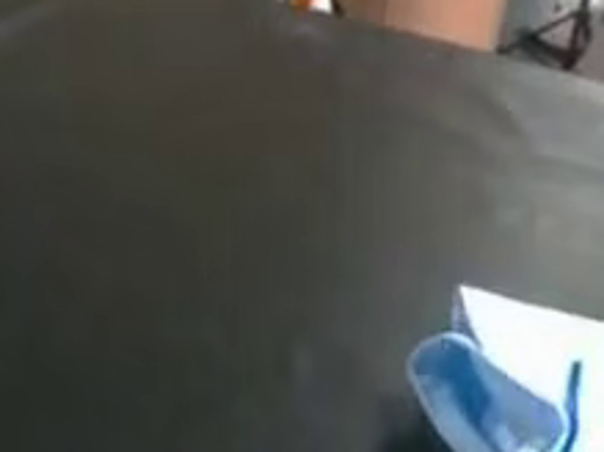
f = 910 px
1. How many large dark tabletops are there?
Just one
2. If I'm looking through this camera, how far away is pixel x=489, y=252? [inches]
~14.0 in.
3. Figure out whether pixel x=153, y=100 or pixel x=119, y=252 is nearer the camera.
Pixel x=119, y=252.
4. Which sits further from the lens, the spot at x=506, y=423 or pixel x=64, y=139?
Pixel x=64, y=139.
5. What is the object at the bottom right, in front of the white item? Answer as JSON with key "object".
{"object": "blue open-topped container"}
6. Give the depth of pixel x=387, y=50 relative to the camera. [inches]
~22.0 in.
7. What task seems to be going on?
Unclear; perhaps handling items on a table
